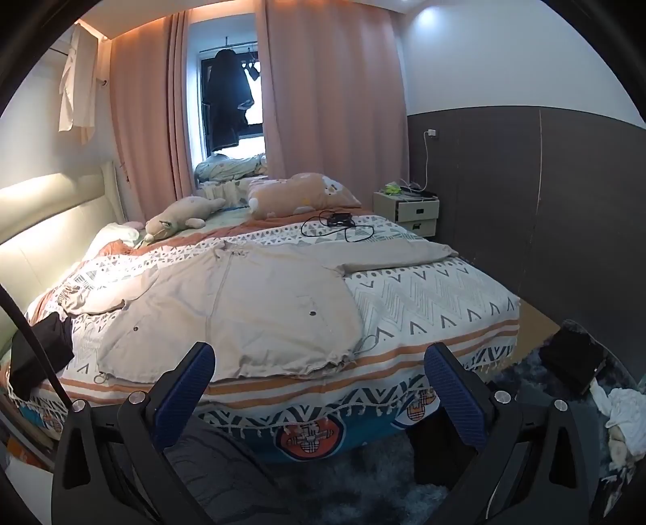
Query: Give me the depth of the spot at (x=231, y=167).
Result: 1.865 m.
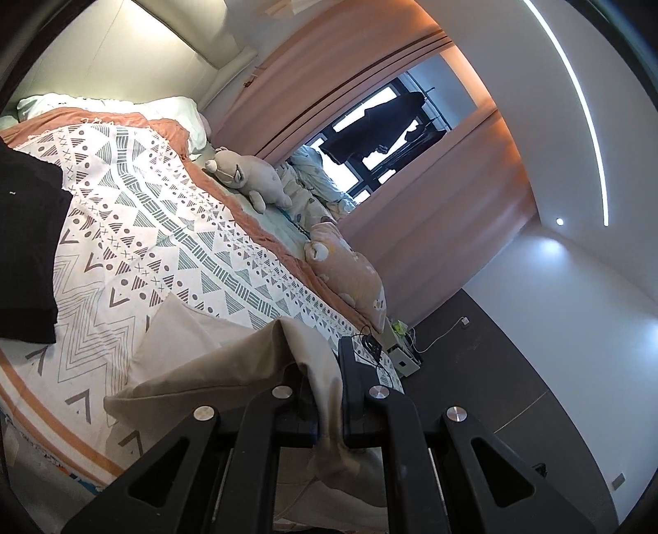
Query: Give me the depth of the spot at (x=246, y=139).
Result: 1.451 m.
